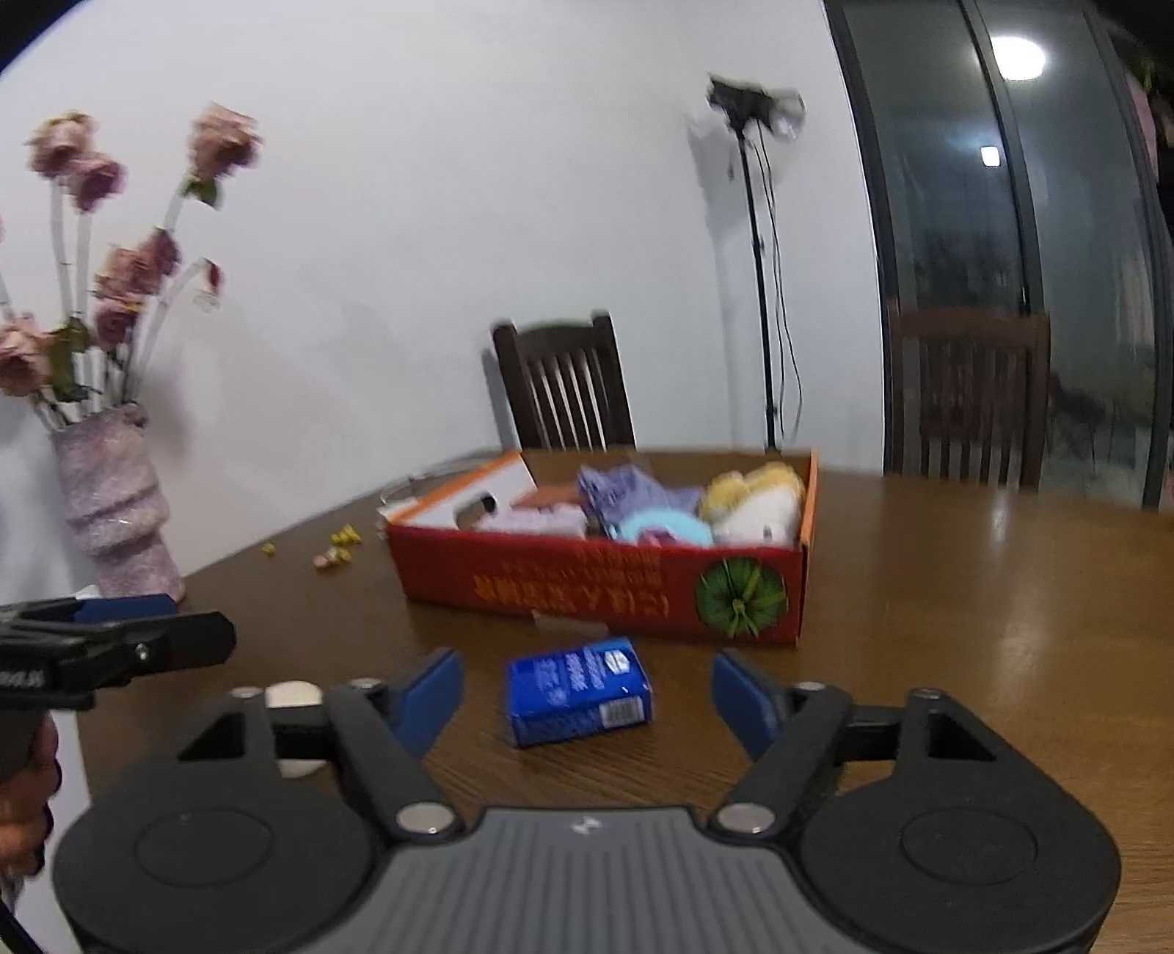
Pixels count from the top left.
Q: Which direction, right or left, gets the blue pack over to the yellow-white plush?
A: right
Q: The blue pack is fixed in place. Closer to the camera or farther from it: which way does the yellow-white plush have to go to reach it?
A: closer
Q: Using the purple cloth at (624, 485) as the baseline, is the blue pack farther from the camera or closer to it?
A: closer
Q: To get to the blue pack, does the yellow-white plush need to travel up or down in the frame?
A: down
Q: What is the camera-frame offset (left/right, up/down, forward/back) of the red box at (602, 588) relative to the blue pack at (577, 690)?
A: 0.016 m to the right, 0.044 m up, 0.085 m forward
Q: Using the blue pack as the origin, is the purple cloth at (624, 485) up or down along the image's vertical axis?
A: up
